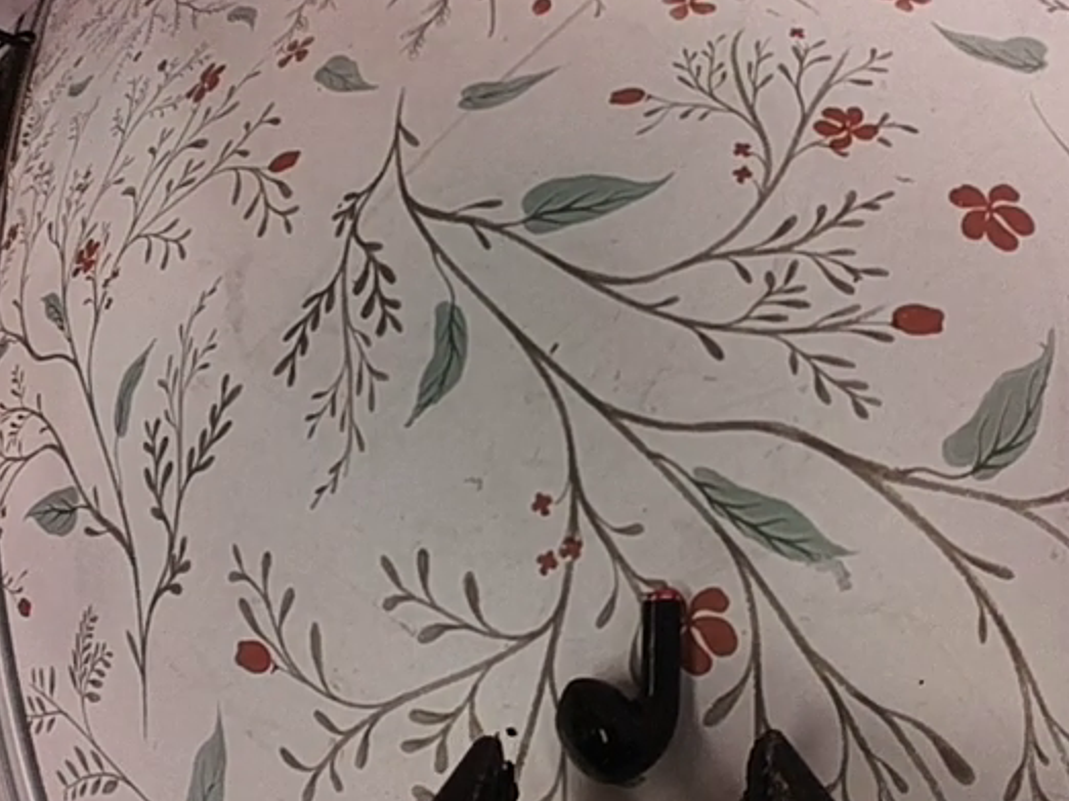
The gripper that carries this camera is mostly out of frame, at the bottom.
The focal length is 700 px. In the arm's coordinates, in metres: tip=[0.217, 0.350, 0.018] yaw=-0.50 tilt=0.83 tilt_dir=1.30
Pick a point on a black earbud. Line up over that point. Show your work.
Black earbud: pixel (625, 713)
Going straight down, the gripper lands at: (638, 756)
Gap right in the picture ≈ -0.002 m
Gap up in the picture ≈ 0.007 m
Picture right, in the arm's axes = (cos(yaw), sin(yaw)) = (cos(-0.50), sin(-0.50)) = (0.878, -0.479)
Picture up, in the arm's axes = (-sin(yaw), cos(yaw)) = (0.479, 0.878)
Move = gap right × picture right + gap up × picture up = -0.002 × (0.878, -0.479) + 0.007 × (0.479, 0.878) = (0.002, 0.007) m
New position = tip + move = (0.217, 0.350) + (0.002, 0.007) = (0.219, 0.357) m
Length of the move = √(0.002² + 0.007²) = 0.007 m
Lined up before moving (within 0.02 m)? 0.007 < 0.02, so yes
